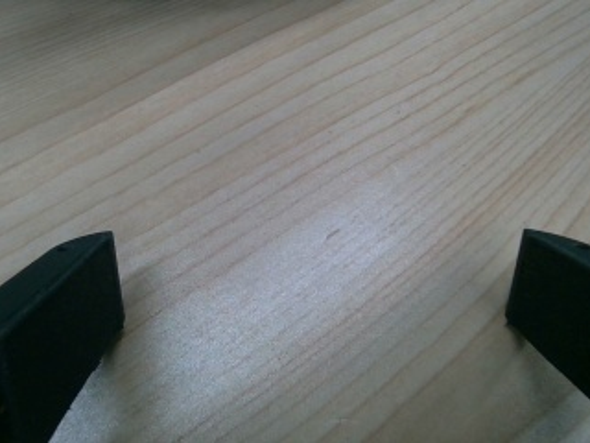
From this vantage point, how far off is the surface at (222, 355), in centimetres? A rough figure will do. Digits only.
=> 10
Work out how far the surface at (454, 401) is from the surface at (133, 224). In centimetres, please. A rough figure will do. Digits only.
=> 10
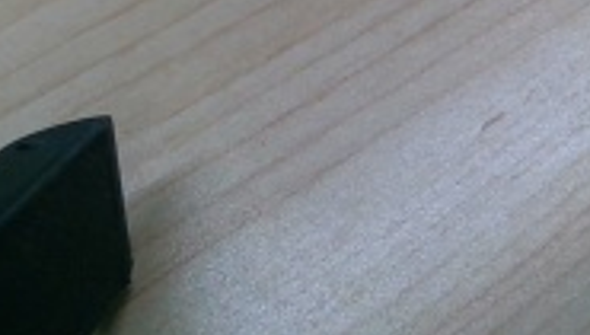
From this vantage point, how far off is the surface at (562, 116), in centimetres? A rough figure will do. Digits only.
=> 11
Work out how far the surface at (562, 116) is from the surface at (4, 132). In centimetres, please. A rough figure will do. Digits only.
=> 10
